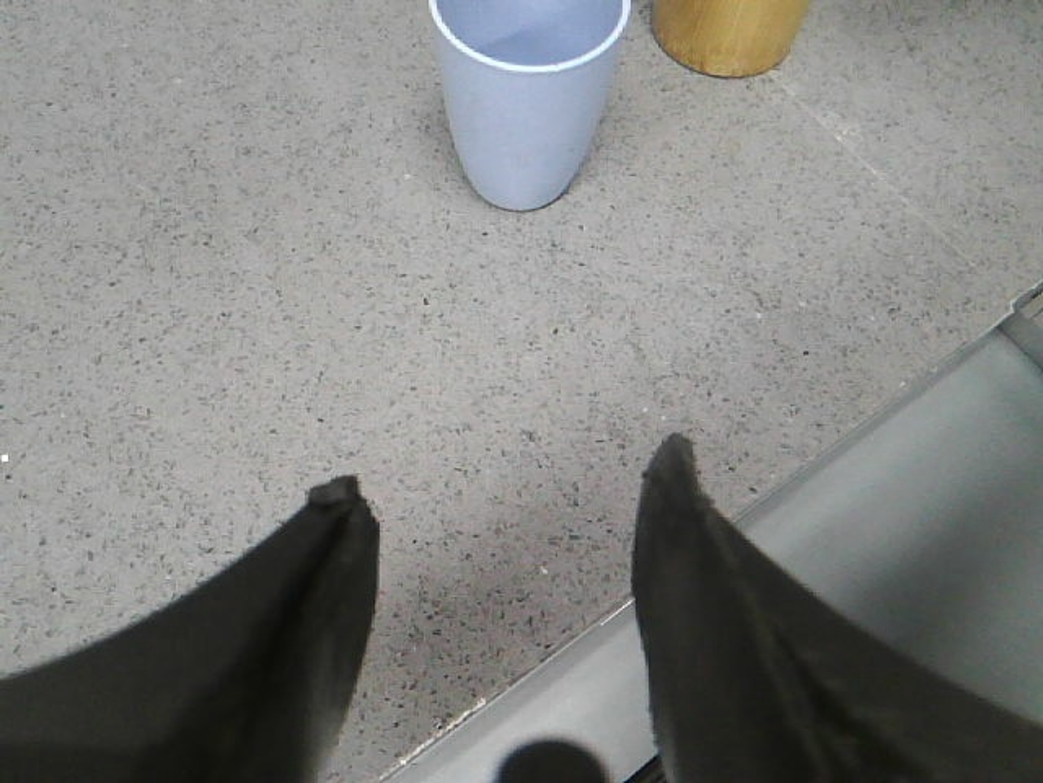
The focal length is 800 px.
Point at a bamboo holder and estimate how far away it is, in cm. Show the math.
Pixel: (732, 30)
Edge pixels: (655, 39), (794, 39)
Size in pixels = 794 - 655 = 139 px
Real size ≈ 7.3 cm
Depth = focal length * real size / size in pixels = 800 * 7.3 / 139 = 42.0 cm
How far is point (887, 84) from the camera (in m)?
0.45
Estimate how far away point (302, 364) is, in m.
0.35
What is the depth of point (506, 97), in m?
0.31
